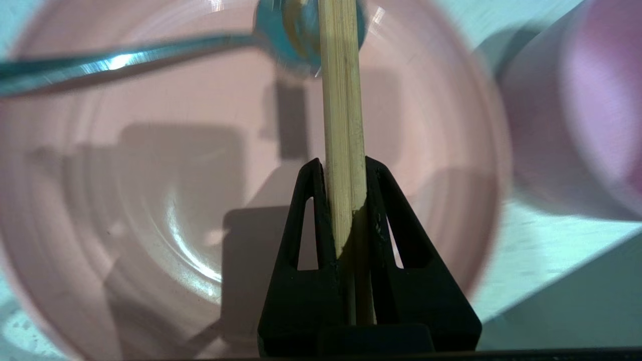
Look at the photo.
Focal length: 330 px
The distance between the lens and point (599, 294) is 0.414 m.
